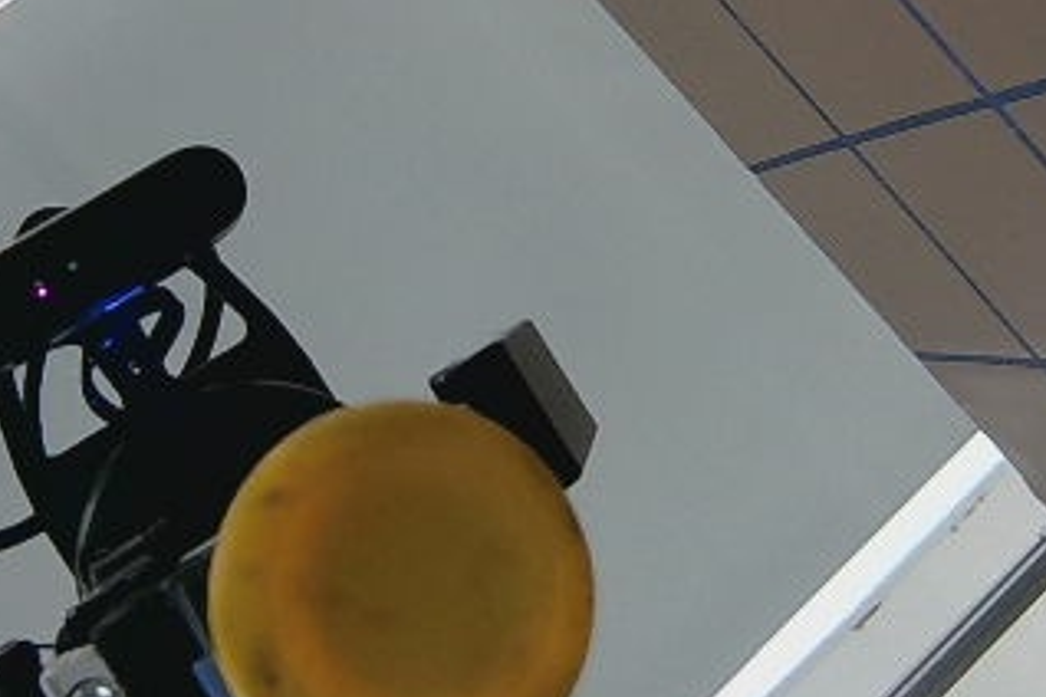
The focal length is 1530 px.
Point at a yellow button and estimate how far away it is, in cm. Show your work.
Pixel: (399, 557)
Edge pixels: (212, 601), (590, 601)
Apparent size = 590 - 212 = 378 px
Physical size ≈ 3.8 cm
Distance = focal length · physical size / apparent size = 1530 · 3.8 / 378 = 15.4 cm
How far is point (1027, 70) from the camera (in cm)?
90.6
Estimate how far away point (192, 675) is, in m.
0.202
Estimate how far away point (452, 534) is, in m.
0.153
